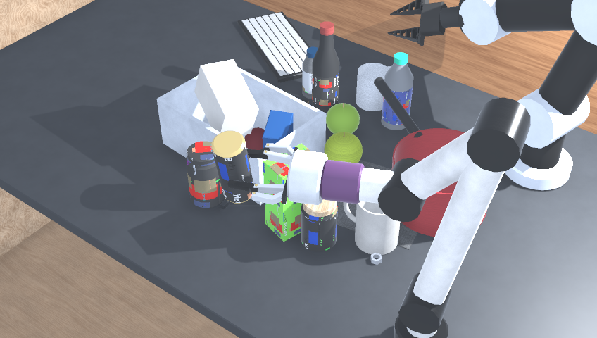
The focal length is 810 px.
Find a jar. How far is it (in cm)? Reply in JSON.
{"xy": [203, 175], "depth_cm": 157.3}
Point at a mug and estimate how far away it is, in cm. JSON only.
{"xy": [367, 86], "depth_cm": 184.6}
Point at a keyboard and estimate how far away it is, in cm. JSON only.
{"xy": [277, 44], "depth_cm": 207.7}
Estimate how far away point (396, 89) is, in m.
1.76
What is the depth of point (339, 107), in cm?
178.2
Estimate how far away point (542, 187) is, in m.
1.67
